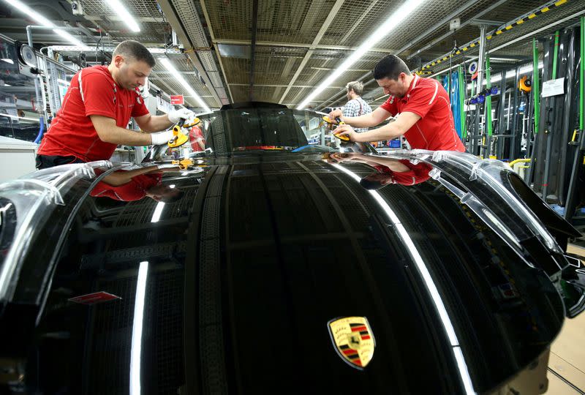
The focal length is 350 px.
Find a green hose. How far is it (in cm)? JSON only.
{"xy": [536, 85], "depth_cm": 385.6}
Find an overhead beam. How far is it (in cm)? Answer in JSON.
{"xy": [292, 44], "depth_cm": 471.1}
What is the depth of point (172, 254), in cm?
101.4
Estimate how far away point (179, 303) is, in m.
0.94
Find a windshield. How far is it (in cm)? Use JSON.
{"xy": [258, 134], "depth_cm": 188.9}
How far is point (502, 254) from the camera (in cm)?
105.9
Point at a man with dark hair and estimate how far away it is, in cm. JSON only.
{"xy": [105, 112], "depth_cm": 171.7}
